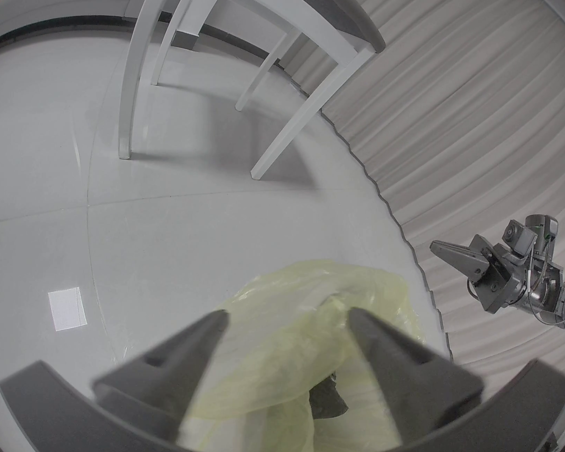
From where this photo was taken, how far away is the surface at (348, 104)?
1290 mm
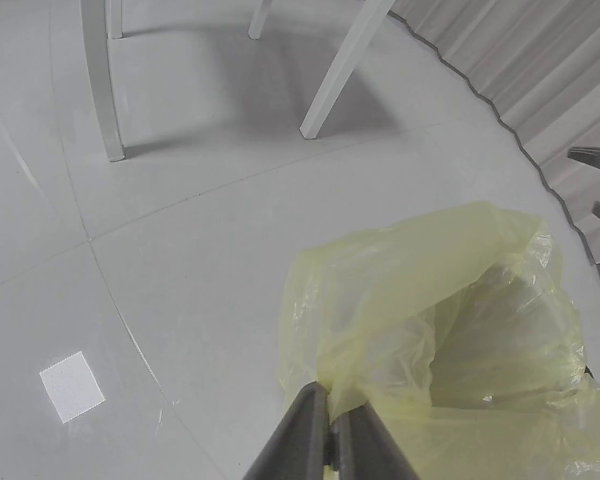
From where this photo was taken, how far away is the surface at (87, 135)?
359 mm
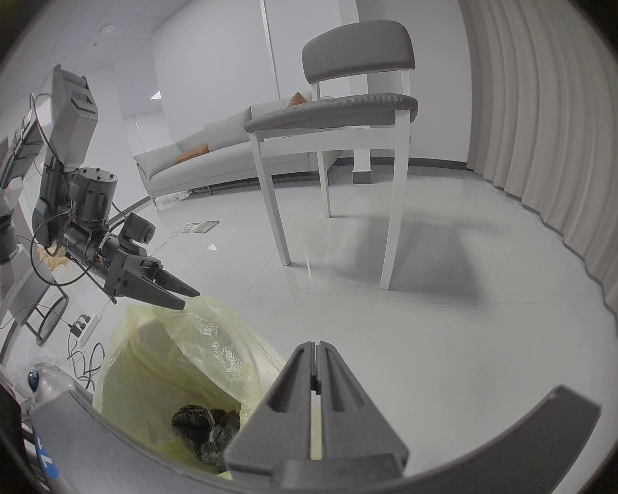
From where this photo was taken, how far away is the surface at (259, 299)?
498 mm
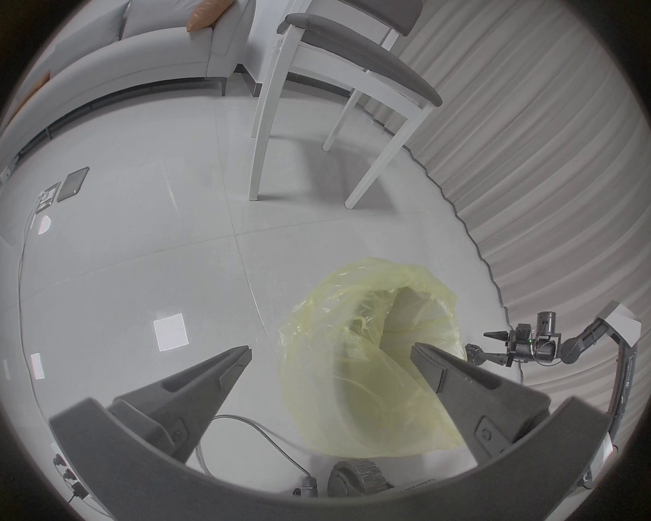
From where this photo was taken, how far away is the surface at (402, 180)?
973 mm
